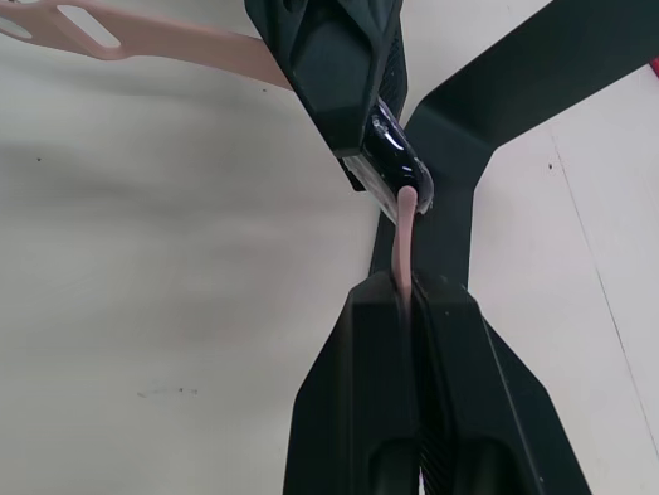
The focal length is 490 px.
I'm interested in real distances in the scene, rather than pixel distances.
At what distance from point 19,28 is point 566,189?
0.29m

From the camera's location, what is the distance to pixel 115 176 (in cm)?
16.3

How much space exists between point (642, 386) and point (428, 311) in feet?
0.89

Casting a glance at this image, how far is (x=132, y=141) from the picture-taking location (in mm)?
169

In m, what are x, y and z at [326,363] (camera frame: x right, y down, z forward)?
(0.000, 0.017, 0.071)

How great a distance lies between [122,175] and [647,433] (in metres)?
0.29

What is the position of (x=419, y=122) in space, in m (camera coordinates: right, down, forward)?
(0.043, -0.059, 0.232)

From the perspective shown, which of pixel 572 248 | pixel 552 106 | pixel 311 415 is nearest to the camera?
pixel 311 415

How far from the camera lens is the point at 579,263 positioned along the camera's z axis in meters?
0.28

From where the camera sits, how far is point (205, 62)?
0.352 ft

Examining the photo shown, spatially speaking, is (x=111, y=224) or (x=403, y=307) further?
(x=111, y=224)

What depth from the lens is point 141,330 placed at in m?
0.15

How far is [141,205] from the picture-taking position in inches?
6.49

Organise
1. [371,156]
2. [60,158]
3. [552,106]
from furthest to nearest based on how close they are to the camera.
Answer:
[552,106] > [60,158] > [371,156]

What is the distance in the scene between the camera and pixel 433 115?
231 millimetres

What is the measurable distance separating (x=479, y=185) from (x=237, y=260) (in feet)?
0.48

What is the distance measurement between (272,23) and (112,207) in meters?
0.10

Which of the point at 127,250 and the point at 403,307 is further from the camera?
the point at 127,250

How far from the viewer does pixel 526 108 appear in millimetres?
213

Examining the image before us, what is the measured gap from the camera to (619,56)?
6.91 inches

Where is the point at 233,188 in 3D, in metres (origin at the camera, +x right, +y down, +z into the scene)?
(-0.035, -0.022, 0.183)

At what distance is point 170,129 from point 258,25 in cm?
9.9

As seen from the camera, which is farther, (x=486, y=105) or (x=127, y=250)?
(x=486, y=105)
